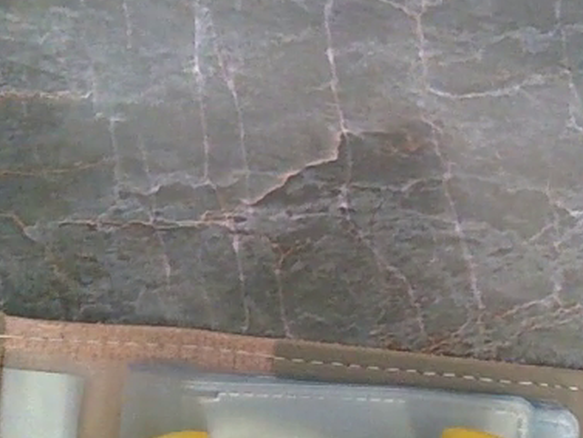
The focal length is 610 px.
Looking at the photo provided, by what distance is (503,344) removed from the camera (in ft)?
0.317

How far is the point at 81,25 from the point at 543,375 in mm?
95

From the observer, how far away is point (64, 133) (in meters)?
0.102

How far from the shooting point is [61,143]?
10.2 cm

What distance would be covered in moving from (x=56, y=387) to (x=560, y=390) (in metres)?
0.084

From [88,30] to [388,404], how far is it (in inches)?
3.06

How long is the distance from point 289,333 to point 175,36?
52 millimetres

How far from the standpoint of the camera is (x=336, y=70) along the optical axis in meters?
0.097

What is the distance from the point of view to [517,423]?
0.095m

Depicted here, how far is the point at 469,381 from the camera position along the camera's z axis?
97 millimetres

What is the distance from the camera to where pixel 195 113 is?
0.326 feet

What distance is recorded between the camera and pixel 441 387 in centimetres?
9.8

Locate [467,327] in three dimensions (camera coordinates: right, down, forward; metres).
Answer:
(0.029, 0.018, 0.097)

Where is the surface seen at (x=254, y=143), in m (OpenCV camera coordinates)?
(-0.006, -0.012, 0.099)

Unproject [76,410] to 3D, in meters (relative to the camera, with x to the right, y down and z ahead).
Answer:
(-0.036, 0.033, 0.104)

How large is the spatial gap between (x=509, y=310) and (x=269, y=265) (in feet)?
0.130

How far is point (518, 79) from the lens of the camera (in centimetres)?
9.4

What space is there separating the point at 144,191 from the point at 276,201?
0.071 feet
